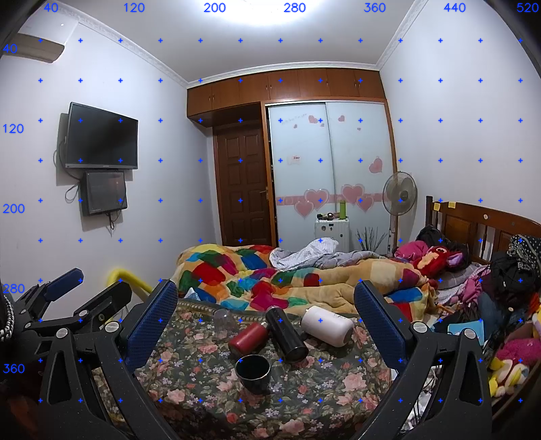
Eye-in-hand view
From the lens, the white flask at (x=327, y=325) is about 1.5ft away.
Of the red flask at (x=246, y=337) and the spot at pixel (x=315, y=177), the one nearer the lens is the red flask at (x=246, y=337).
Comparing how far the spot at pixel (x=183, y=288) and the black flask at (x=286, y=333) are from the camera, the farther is the spot at pixel (x=183, y=288).
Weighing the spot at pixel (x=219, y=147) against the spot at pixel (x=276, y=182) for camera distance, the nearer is the spot at pixel (x=276, y=182).
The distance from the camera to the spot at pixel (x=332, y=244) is 4.3ft.
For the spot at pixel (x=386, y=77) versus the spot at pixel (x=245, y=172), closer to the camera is the spot at pixel (x=386, y=77).
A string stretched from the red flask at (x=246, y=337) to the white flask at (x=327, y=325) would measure 0.7ft.
